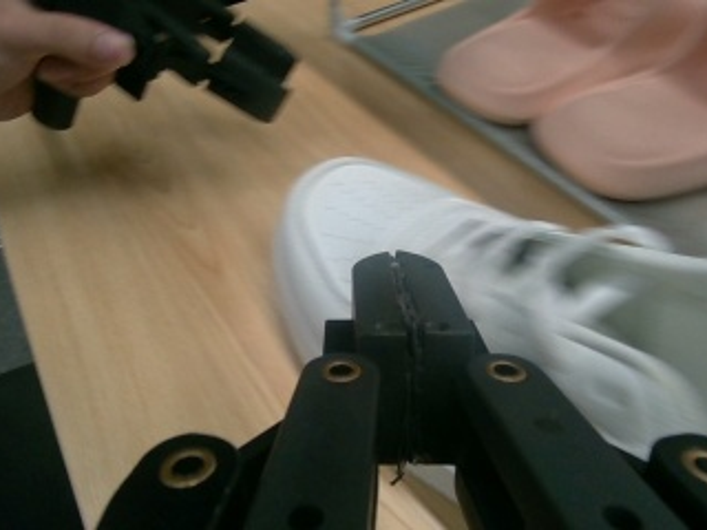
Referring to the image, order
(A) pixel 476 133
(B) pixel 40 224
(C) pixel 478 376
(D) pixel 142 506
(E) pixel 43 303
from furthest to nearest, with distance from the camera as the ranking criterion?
1. (A) pixel 476 133
2. (B) pixel 40 224
3. (E) pixel 43 303
4. (C) pixel 478 376
5. (D) pixel 142 506

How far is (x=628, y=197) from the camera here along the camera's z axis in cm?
27.6

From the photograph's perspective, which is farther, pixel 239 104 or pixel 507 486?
pixel 239 104

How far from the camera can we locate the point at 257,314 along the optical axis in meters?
0.25

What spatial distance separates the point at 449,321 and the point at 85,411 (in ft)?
0.67

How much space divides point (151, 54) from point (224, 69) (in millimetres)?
35

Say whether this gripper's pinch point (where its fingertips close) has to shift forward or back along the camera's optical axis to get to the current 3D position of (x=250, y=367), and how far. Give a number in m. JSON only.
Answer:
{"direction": "forward", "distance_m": 0.118}

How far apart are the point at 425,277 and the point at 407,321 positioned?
0.078ft

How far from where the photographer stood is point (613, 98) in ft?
0.99

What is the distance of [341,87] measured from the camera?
1.238ft

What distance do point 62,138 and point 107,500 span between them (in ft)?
0.87

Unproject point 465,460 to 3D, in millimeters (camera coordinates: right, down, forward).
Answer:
(18, 31, 76)

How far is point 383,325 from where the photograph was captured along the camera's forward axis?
3.28 inches

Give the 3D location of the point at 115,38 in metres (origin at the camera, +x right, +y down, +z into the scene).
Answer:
(-0.112, -0.107, 0.225)

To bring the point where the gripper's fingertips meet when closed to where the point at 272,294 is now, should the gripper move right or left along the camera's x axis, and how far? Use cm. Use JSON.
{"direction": "left", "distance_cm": 5.2}

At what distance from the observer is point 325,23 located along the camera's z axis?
44.1 centimetres

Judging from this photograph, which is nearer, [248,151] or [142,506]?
[142,506]

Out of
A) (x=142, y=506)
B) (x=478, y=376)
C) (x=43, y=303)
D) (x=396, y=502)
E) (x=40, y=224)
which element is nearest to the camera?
(x=142, y=506)

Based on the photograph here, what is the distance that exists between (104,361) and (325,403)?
0.21 meters

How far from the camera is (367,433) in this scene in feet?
0.20

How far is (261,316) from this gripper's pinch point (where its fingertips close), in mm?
148

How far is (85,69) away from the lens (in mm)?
246

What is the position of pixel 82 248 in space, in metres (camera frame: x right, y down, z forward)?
(-0.160, -0.010, 0.281)

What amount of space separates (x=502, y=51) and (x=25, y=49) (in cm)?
29.1

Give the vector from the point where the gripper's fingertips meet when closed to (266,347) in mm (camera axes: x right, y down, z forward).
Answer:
(-52, 33, 125)

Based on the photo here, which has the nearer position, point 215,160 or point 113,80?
point 113,80

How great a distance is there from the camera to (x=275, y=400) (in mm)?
220
